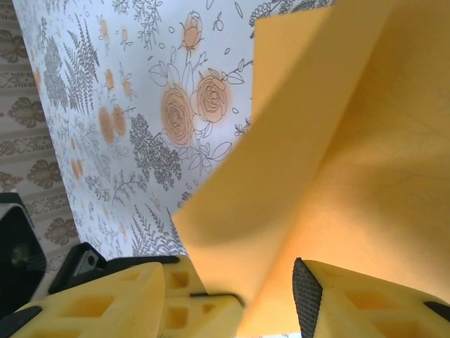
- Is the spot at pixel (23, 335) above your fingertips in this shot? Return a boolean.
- False
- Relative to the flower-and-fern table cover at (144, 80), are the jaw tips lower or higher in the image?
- Lower
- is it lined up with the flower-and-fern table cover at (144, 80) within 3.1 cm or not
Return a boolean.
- False
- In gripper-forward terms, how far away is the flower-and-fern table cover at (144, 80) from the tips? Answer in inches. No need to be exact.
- Approx. 6 in
